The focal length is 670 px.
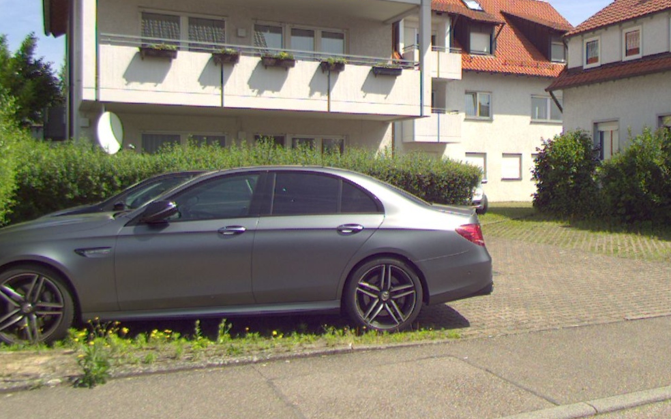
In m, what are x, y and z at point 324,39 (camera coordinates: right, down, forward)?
(-0.27, -4.58, 18.63)

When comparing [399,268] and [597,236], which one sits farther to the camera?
[597,236]

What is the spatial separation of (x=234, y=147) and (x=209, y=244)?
8425mm

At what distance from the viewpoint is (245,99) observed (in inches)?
592

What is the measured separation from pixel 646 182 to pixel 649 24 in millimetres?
5768

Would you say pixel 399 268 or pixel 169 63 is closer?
pixel 399 268

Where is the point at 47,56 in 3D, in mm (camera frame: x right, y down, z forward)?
(-10218, -5298, 24710)

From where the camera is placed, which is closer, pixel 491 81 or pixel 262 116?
pixel 262 116

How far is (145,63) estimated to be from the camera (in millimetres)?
14200

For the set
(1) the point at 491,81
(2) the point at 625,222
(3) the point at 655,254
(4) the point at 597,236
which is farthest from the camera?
(1) the point at 491,81

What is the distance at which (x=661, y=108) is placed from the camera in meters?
18.4

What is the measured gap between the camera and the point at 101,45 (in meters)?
13.9

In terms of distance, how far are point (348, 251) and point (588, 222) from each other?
12.1m

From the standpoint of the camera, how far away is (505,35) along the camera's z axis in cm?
3402

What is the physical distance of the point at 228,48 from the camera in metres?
14.6

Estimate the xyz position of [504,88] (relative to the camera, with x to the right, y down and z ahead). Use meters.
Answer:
(8.25, -5.68, 31.86)

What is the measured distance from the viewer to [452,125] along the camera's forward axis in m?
29.4

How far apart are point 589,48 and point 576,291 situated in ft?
51.3

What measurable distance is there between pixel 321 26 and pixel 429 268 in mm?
13304

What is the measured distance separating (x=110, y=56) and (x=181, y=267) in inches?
373

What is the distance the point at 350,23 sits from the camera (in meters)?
18.4

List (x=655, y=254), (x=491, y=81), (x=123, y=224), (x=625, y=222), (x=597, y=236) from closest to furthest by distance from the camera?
(x=123, y=224), (x=655, y=254), (x=597, y=236), (x=625, y=222), (x=491, y=81)

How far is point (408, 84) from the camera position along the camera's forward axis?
1656 cm
